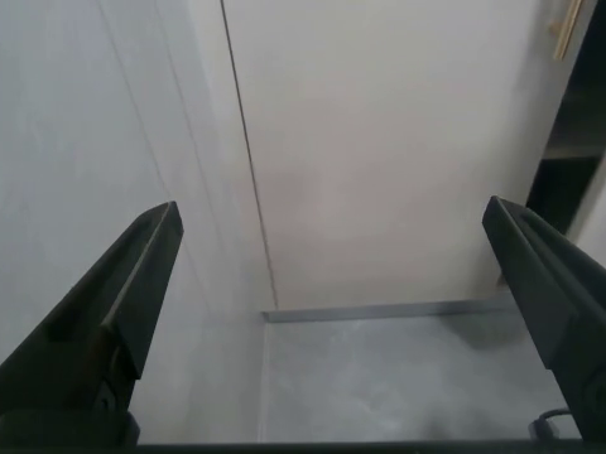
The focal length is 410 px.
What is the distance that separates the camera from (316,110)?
486mm

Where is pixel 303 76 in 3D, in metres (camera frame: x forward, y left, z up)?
(0.459, -0.001, 0.167)

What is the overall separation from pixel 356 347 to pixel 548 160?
46.5cm

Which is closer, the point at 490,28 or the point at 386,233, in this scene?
the point at 490,28

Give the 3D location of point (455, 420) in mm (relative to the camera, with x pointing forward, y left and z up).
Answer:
(696, -261, -332)

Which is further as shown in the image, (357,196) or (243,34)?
(357,196)

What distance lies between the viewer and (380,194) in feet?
1.89

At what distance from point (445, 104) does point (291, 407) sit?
0.56m

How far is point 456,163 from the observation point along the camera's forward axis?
54.5cm

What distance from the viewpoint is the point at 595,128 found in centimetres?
53.7

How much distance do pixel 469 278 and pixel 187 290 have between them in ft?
1.70

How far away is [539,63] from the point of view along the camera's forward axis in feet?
1.51

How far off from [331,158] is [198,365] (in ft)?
0.96

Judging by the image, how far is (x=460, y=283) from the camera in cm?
72.0

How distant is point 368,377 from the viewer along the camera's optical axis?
0.76 m

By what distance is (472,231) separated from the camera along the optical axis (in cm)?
63.3

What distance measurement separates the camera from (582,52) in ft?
1.51

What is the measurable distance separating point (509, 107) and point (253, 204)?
35.0cm

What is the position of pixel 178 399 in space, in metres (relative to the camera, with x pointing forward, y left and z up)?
(0.353, 0.107, -0.149)

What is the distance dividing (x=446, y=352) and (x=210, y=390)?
1.680 ft
